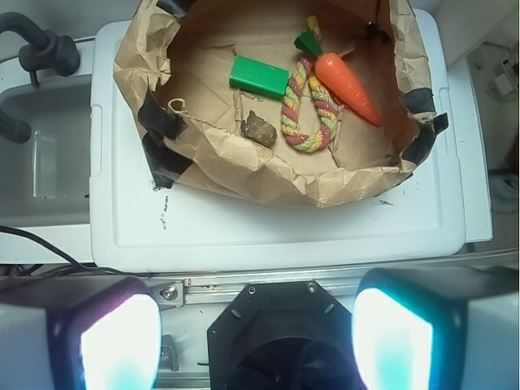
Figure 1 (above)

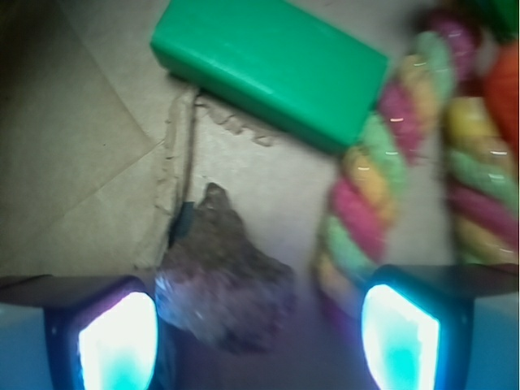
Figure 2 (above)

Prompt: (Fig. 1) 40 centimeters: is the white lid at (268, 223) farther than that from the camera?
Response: no

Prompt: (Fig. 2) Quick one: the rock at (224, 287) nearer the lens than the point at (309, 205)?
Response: yes

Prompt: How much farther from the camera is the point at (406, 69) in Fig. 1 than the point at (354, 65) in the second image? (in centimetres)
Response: 12.4

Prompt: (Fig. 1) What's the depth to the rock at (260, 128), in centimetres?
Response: 27.0

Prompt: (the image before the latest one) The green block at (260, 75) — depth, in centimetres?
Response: 28.3

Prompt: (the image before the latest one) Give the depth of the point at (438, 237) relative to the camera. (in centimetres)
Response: 27.7

